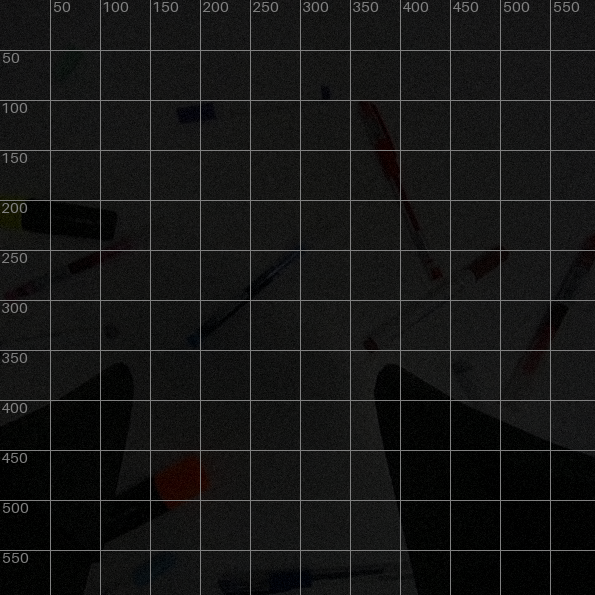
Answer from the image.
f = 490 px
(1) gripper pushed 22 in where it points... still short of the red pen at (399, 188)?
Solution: No
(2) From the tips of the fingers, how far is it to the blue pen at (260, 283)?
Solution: Around 8.7 in
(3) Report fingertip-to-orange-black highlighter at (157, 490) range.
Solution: Around 9.4 in
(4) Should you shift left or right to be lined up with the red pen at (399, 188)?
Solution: Right
